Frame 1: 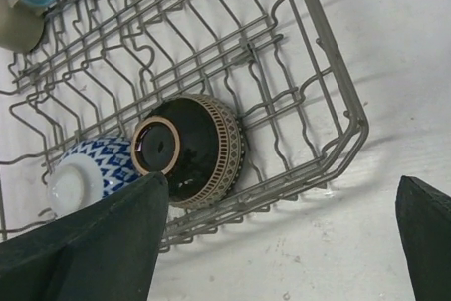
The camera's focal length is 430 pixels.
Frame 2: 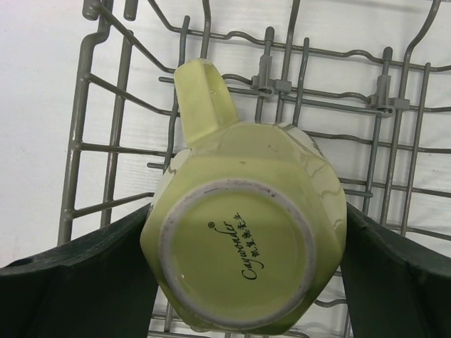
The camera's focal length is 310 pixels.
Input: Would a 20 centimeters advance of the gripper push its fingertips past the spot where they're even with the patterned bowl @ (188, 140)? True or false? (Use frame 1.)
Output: True.
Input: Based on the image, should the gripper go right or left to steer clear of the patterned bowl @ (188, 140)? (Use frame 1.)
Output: Right.
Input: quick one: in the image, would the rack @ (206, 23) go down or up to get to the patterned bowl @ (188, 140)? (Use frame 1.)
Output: Down.
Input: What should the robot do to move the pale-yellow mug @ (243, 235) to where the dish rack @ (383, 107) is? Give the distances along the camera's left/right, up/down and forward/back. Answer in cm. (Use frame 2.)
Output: Right 9 centimeters; up 6 centimeters; forward 12 centimeters.
